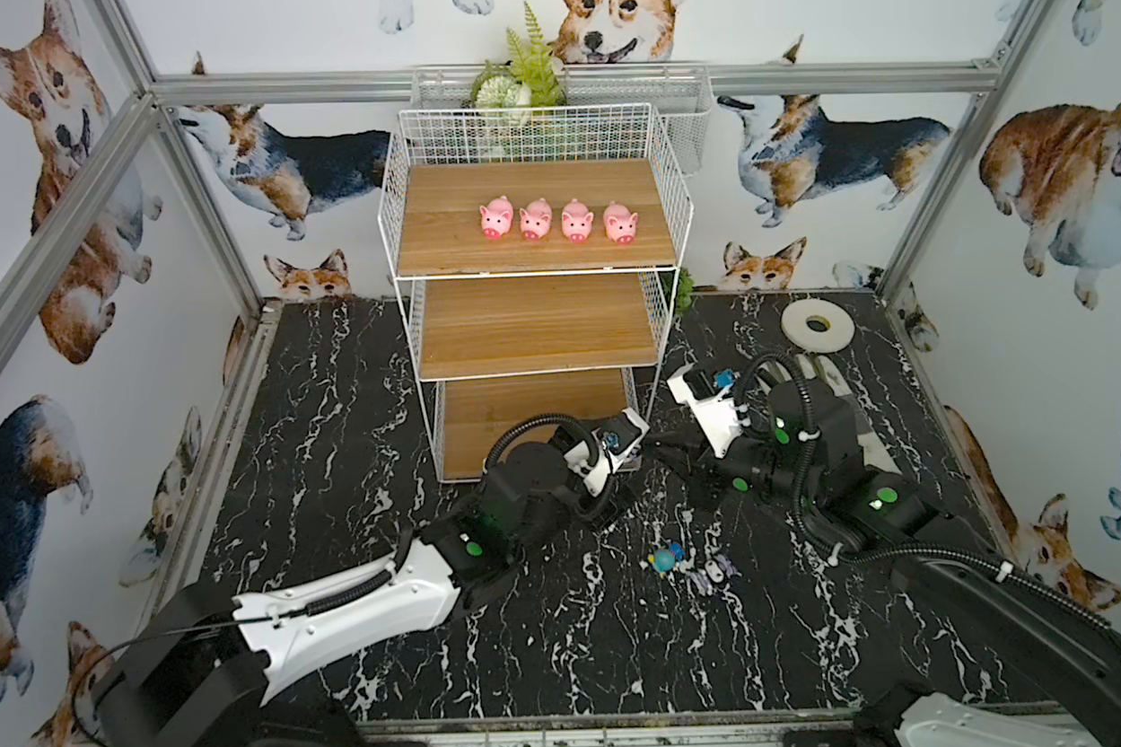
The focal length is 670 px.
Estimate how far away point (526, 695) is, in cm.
81.5
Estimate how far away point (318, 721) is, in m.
0.625
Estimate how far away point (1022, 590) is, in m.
0.483
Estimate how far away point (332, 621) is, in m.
0.489
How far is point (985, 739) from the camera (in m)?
0.568
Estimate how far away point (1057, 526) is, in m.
0.894
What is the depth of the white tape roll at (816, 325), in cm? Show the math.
Edge pixels: (779, 325), (852, 325)
Actual size ≈ 12.7 cm
Size in the image = 852 - 779 = 73 px
Depth = focal length × actual size / size in the image = 670 × 12.7 / 73 = 116.6 cm
